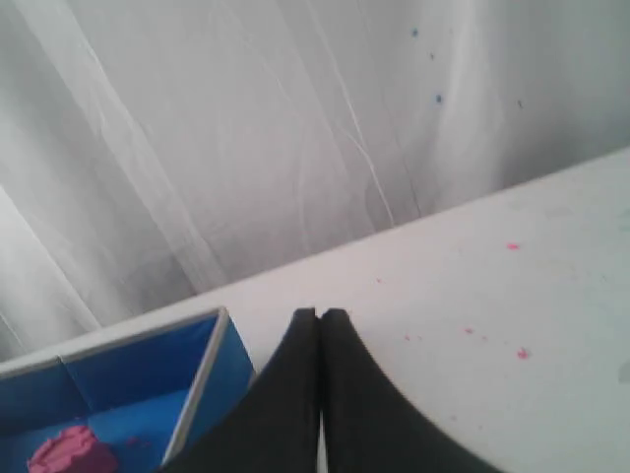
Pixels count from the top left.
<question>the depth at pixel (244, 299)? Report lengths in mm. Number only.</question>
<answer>672</answer>
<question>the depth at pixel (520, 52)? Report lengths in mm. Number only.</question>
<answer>675</answer>
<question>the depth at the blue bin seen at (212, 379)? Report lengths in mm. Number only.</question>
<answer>404</answer>
